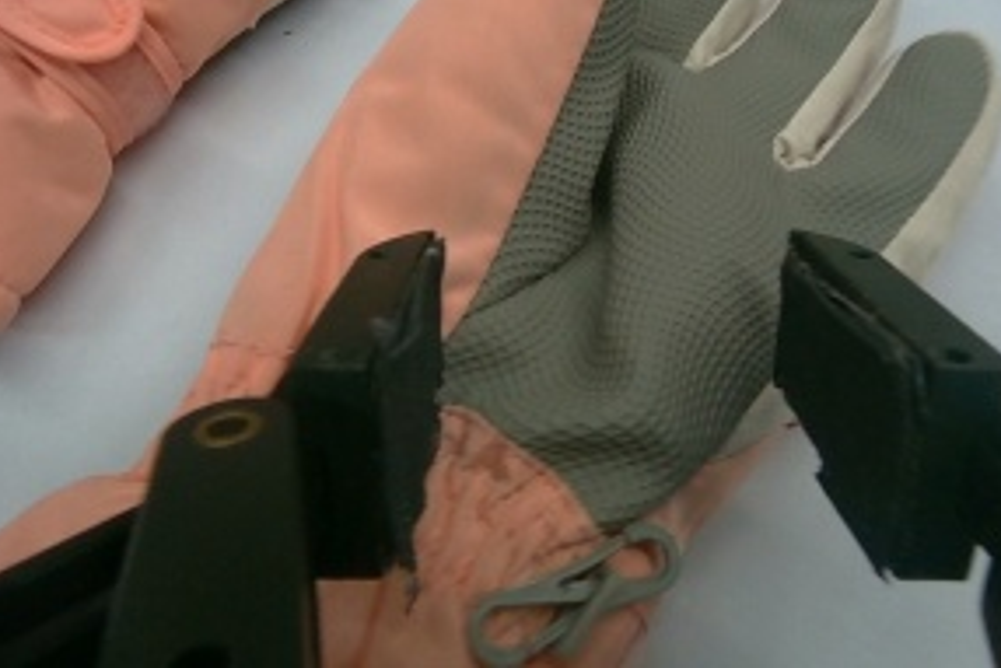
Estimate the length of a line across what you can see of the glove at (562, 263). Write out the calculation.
Physical span ≈ 9.7 cm
Edge pixels: (348, 101), (778, 426)
Span in the image = √((778 - 348)² + (426 - 101)²) = 539 px
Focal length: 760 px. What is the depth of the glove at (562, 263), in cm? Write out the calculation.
Depth = focal length · physical span / span in the image = 760 · 9.7 / 539 = 13.7 cm
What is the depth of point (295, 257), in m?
0.126
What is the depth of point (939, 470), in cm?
7.1
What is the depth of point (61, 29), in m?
0.137
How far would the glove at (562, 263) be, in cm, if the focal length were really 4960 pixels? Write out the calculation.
Depth = focal length · physical span / span in the image = 4960 · 9.7 / 539 = 89.3 cm
